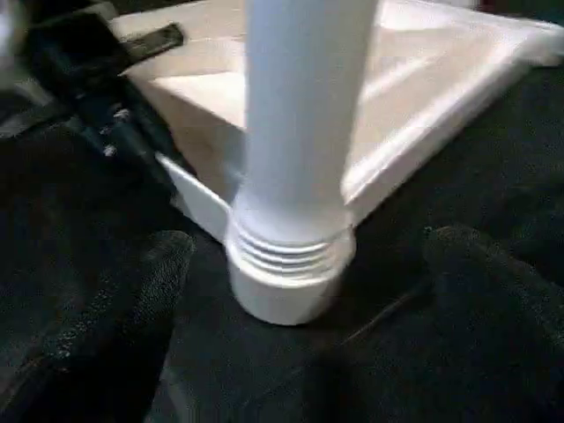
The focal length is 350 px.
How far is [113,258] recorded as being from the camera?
0.224 m

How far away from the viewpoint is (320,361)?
18.4 cm

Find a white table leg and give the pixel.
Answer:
(300, 114)

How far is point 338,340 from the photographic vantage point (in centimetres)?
19.2

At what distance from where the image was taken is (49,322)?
190 mm

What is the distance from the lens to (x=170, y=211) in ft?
0.844

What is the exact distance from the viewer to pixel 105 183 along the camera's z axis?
27.8 cm
